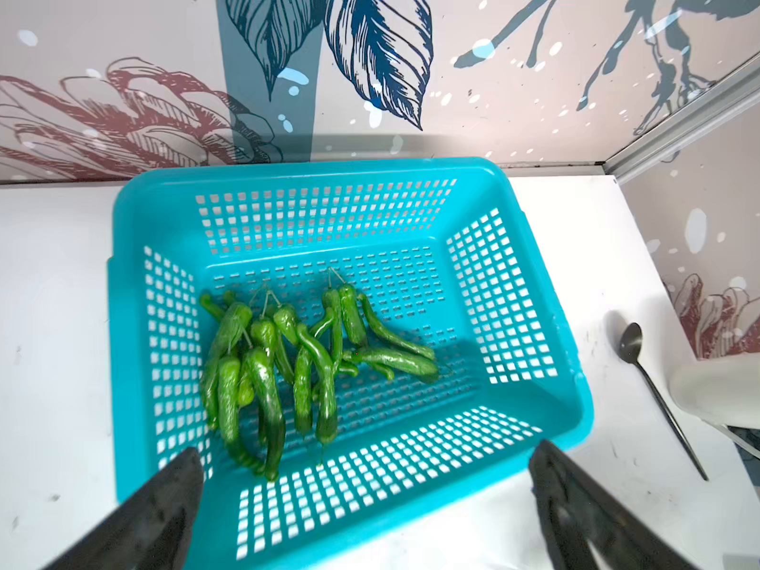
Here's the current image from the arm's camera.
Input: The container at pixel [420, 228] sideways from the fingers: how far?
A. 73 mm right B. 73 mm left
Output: A
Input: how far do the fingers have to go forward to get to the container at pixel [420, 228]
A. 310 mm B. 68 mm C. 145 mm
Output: A
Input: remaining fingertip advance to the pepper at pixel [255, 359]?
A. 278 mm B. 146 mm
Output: B
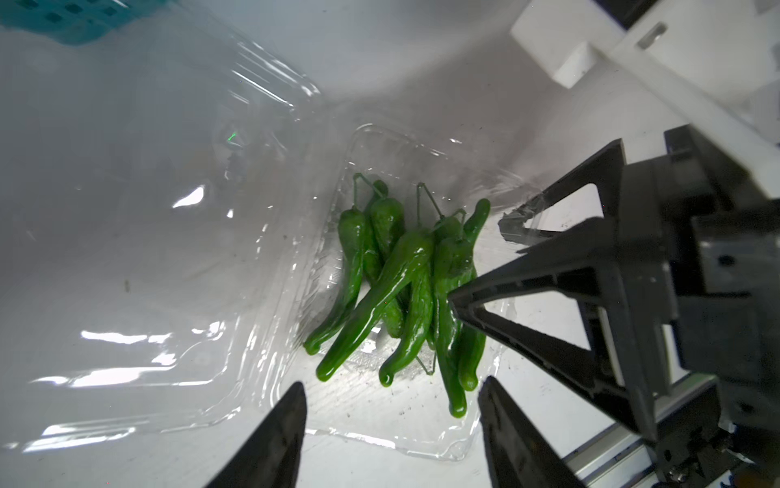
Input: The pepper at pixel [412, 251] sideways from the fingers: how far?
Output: 14 mm right
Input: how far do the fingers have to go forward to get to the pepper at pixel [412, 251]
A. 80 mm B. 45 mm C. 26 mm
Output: A
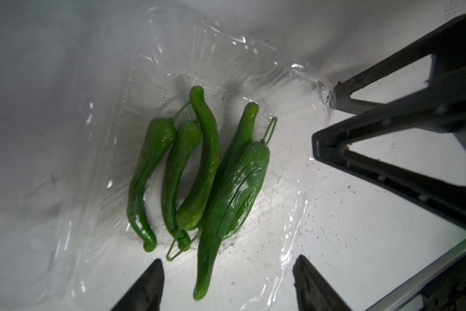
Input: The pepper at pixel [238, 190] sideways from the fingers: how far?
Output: 9 mm right
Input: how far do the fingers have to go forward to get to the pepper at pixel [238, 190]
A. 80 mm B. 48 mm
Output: B
